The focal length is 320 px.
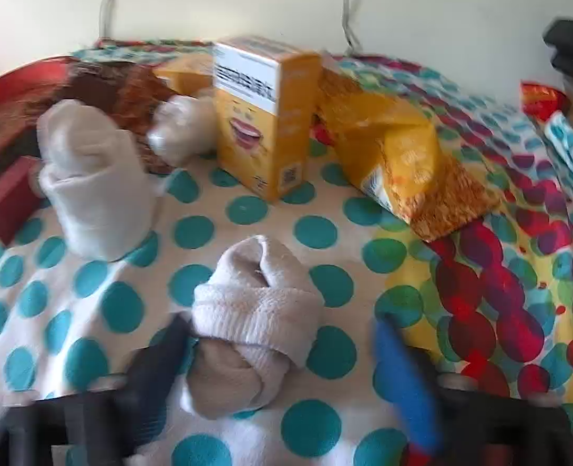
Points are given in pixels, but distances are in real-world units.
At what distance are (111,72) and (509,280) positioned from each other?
0.29 metres

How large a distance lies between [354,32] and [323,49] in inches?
1.96

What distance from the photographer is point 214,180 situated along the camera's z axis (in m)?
0.20

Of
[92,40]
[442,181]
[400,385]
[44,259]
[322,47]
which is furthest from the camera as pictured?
[92,40]

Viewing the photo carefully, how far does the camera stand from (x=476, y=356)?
130 mm

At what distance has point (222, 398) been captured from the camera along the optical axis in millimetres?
96

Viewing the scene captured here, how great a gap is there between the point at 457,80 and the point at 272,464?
453 millimetres

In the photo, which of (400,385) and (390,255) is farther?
(390,255)

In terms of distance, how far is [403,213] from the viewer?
5.60 inches

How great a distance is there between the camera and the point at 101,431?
5.2 centimetres

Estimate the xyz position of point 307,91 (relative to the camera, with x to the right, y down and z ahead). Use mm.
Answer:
(10, -70, 149)

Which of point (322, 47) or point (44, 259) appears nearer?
point (44, 259)

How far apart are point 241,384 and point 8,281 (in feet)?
0.53

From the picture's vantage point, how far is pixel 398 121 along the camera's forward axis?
0.16 meters

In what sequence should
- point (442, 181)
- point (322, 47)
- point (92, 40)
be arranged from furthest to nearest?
point (92, 40), point (322, 47), point (442, 181)

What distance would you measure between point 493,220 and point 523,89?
0.29m

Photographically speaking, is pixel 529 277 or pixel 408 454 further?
pixel 529 277

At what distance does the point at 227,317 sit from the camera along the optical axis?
4.17 inches

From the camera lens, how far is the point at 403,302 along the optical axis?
0.14 meters

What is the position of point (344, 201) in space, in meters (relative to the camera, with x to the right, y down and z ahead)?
(0.036, -0.019, 0.195)

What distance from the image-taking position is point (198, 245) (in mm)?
169

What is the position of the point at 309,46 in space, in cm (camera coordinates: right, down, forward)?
(3.1, -25.2, 38.3)

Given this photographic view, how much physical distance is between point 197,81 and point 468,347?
0.899ft
